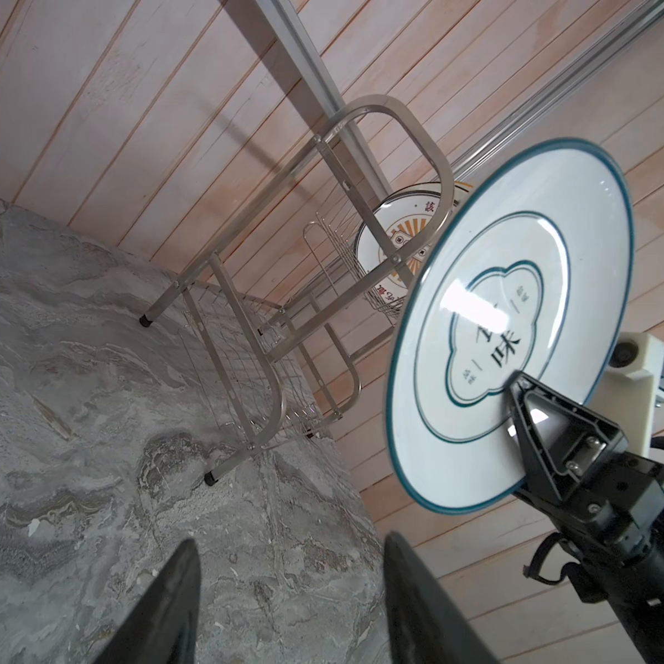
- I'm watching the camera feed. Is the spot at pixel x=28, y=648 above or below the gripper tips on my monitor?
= below
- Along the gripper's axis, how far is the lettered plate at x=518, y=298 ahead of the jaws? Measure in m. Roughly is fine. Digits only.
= 0.14
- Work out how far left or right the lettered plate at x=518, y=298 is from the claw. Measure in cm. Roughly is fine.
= 14 to the right
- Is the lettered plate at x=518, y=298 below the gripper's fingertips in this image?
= no
